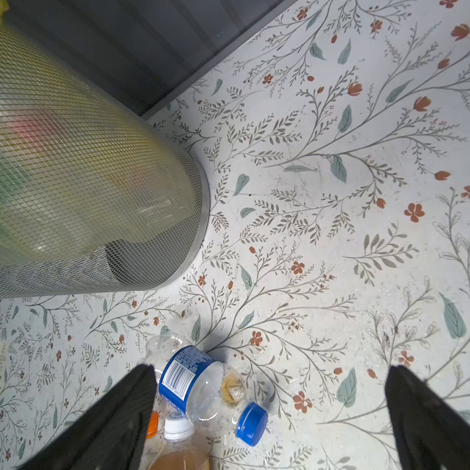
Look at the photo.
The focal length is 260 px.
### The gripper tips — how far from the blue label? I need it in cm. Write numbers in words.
Twenty-two centimetres.

